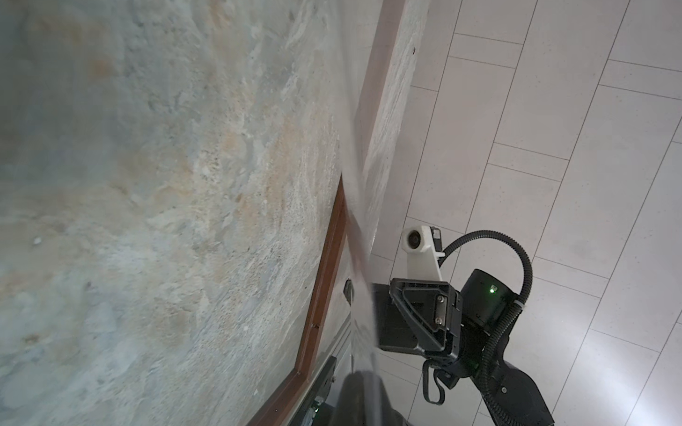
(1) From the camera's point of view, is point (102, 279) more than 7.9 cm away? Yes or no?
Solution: yes
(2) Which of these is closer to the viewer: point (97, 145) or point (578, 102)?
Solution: point (97, 145)
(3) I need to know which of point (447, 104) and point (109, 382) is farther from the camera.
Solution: point (447, 104)
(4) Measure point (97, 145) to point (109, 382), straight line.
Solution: 8.5 cm
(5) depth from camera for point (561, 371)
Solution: 61.0 cm
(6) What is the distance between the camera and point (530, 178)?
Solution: 56.6 cm
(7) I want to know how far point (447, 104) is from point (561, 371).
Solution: 54.9 cm
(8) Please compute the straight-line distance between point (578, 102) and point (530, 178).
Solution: 14.3 cm
